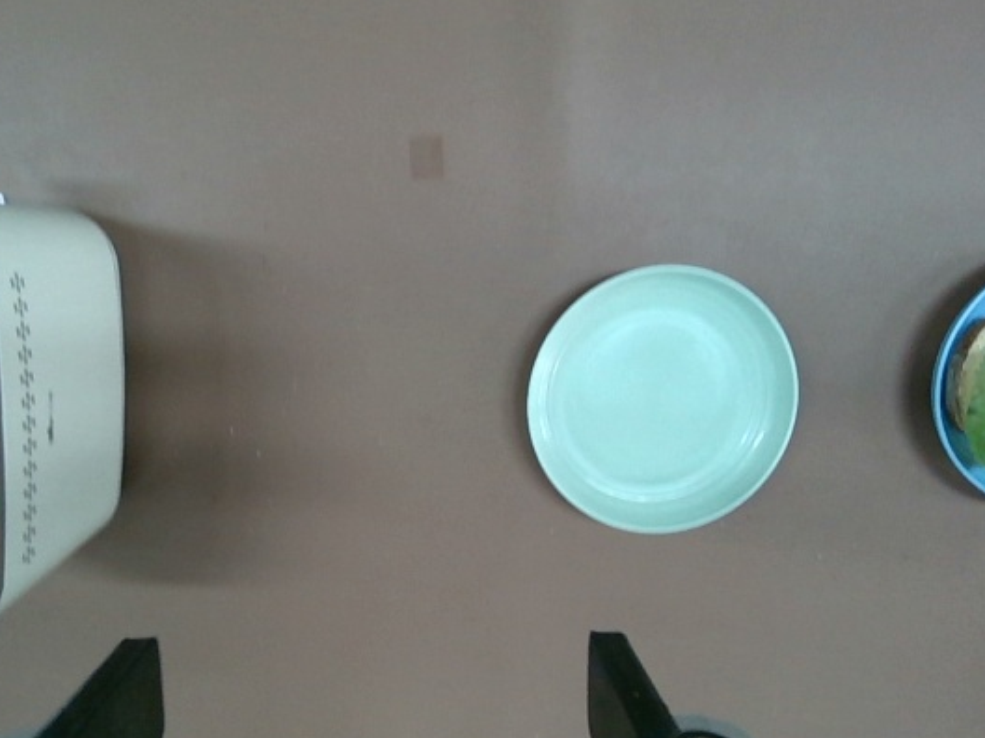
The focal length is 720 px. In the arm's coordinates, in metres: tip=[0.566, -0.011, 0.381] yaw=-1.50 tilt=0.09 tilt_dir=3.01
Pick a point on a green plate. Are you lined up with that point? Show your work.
Green plate: at (661, 397)
Spot straight below the gripper: (421, 370)
Offset right in the picture: about 0.181 m
Offset up in the picture: about -0.023 m
Picture right, in the arm's axes = (cos(yaw), sin(yaw)) = (cos(-1.50), sin(-1.50)) = (0.071, -0.997)
Picture up, in the arm's axes = (-sin(yaw), cos(yaw)) = (0.997, 0.071)
Move = offset right * picture right + offset up * picture up = 0.181 * (0.071, -0.997) + (-0.023) * (0.997, 0.071) = (-0.010, -0.182) m
Target = tip + move = (0.566, -0.011) + (-0.010, -0.182) = (0.556, -0.193) m
Length of the move = sqrt((-0.010)^2 + (-0.182)^2) = 0.182 m
Lined up (within 0.02 m)? 0.182 >= 0.02, so no
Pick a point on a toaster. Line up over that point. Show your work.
Toaster: at (49, 390)
Spot straight below the gripper: (421, 370)
Offset right in the picture: about -0.216 m
Offset up in the picture: about 0.013 m (as if seen from straight overhead; perspective puts the point's pixel below the landing spot)
Picture right, in the arm's axes = (cos(yaw), sin(yaw)) = (cos(-1.50), sin(-1.50)) = (0.071, -0.997)
Picture up, in the arm's axes = (-sin(yaw), cos(yaw)) = (0.997, 0.071)
Move = offset right * picture right + offset up * picture up = -0.216 * (0.071, -0.997) + 0.013 * (0.997, 0.071) = (-0.002, 0.216) m
Target = tip + move = (0.566, -0.011) + (-0.002, 0.216) = (0.564, 0.205) m
Length of the move = sqrt((-0.002)^2 + 0.216^2) = 0.216 m
Lined up already (within 0.02 m)? 0.216 >= 0.02, so no
